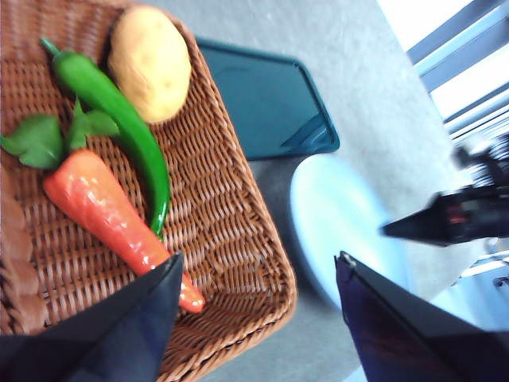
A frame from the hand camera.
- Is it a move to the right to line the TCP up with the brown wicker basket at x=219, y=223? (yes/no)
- No
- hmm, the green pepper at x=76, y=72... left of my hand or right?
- Left
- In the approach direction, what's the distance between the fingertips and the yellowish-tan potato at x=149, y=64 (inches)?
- 7.7 inches
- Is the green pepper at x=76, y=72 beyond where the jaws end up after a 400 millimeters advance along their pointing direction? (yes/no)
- No
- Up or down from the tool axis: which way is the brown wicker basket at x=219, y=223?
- Down
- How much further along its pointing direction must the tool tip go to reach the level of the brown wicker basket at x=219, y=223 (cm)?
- 17.8 centimeters
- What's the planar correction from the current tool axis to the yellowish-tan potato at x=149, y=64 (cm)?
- 8.8 centimeters left, 6.5 centimeters up
